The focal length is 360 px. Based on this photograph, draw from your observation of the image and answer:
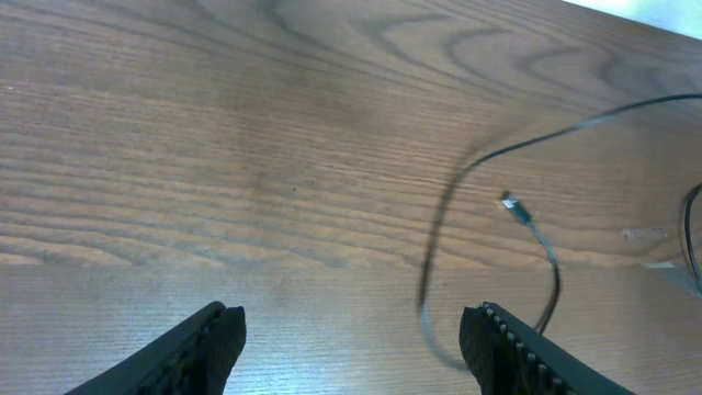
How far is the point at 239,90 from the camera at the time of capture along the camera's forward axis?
32.9cm

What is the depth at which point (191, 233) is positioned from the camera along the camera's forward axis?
11.90 inches

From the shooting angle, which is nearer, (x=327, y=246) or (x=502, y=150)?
(x=327, y=246)

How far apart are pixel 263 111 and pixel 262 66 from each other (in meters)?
0.044

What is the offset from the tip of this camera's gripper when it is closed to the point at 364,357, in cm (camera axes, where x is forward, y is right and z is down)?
(23.9, 1.1, 11.6)

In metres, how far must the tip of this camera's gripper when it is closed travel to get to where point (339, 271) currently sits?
0.244

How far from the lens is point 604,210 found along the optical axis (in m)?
0.448

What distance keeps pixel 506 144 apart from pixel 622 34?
0.277m

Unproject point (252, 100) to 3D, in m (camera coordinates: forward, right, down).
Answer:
(0.332, -0.094, -0.091)

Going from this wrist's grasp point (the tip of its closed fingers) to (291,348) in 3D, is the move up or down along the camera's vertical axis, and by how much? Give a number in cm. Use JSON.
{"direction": "down", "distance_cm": 10.0}

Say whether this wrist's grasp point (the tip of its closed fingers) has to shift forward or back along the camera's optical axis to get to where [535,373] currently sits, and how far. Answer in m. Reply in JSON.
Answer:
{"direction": "back", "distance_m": 0.028}

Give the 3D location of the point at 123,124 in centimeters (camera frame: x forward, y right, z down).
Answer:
(29.7, -19.4, -6.2)

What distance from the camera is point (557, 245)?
16.47 inches

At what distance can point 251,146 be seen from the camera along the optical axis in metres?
0.326

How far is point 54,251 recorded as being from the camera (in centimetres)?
27.2

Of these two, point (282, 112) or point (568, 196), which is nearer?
point (282, 112)

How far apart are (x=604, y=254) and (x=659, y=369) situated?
16.2 cm

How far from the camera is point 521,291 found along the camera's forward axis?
39.5 centimetres

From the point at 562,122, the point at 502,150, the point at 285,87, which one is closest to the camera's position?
the point at 285,87

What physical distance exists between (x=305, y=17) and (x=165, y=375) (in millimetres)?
363

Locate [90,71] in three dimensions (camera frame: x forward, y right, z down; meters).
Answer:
(0.294, -0.220, -0.105)

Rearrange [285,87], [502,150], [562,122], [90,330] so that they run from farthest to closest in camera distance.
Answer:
1. [562,122]
2. [502,150]
3. [285,87]
4. [90,330]

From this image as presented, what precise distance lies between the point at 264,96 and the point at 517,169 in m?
0.292

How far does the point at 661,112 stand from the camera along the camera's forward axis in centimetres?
50.3

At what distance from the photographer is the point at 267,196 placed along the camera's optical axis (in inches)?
12.79

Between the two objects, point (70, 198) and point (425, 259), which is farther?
point (425, 259)

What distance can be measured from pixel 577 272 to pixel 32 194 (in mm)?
544
